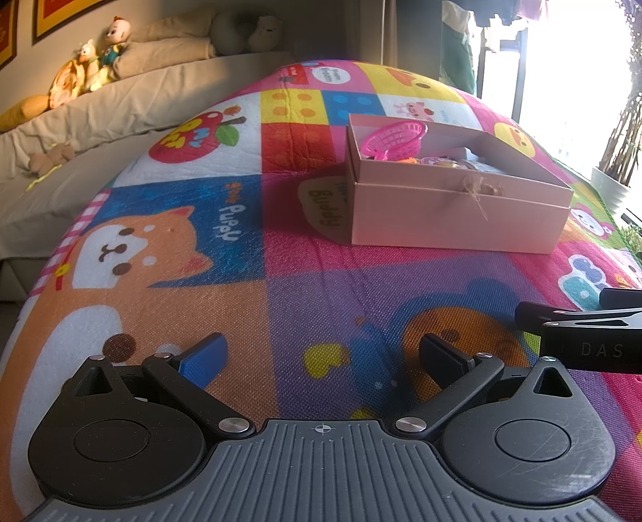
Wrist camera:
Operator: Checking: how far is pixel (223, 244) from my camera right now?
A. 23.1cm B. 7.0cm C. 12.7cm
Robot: A
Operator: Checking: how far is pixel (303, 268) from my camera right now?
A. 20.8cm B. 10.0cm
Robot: A
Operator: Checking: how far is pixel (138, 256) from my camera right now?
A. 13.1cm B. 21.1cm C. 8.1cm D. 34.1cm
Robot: B
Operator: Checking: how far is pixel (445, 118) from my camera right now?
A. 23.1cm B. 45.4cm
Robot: B
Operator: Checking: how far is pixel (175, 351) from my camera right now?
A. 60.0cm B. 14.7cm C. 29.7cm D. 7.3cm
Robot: B
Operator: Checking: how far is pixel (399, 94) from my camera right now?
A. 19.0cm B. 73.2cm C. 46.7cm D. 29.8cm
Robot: C
